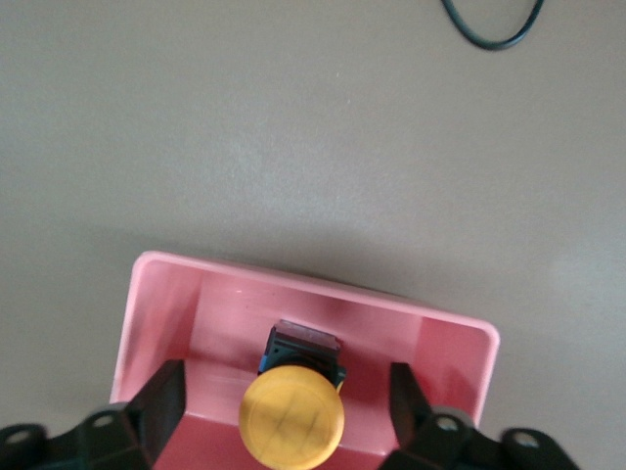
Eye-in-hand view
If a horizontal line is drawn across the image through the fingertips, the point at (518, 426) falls below it.
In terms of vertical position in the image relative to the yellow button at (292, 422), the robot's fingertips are further up.
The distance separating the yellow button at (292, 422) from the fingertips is 0.028 m.
